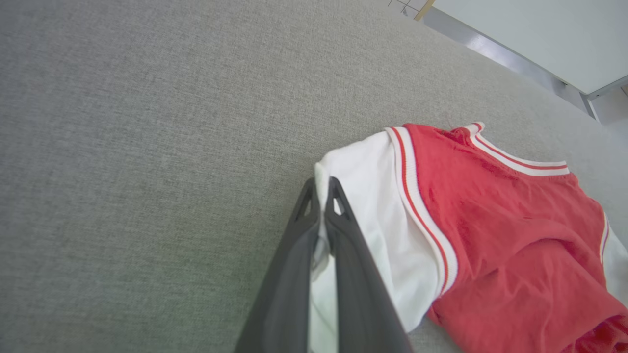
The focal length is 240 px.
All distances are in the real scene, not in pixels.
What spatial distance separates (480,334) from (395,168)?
12.4 cm

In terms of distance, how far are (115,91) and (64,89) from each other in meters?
0.03

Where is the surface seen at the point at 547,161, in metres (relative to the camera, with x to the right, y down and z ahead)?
(0.284, -0.006, 0.278)

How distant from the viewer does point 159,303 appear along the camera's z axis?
11.5 cm

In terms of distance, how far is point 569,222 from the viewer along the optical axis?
0.23 meters

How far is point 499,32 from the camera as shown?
3.150ft

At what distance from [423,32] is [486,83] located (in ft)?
0.34

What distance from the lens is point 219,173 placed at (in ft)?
0.47

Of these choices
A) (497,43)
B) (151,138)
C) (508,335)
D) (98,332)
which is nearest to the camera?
(98,332)

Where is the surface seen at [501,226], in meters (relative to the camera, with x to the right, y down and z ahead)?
(0.139, 0.044, 0.172)

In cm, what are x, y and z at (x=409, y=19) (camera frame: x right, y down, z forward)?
(11.9, -18.1, 29.1)

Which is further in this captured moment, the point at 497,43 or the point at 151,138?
the point at 497,43

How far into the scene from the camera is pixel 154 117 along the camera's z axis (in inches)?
5.50

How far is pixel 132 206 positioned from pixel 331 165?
0.11 metres

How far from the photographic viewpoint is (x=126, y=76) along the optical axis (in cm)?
14.2

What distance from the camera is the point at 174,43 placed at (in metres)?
0.16

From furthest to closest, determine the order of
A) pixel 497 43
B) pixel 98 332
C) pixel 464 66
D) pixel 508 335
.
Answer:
1. pixel 497 43
2. pixel 464 66
3. pixel 508 335
4. pixel 98 332

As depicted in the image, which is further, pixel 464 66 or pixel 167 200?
pixel 464 66

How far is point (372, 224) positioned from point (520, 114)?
0.961 ft

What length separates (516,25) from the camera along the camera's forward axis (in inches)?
36.32

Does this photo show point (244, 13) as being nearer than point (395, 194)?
No

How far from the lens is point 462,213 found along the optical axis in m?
0.18

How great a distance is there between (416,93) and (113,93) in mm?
236
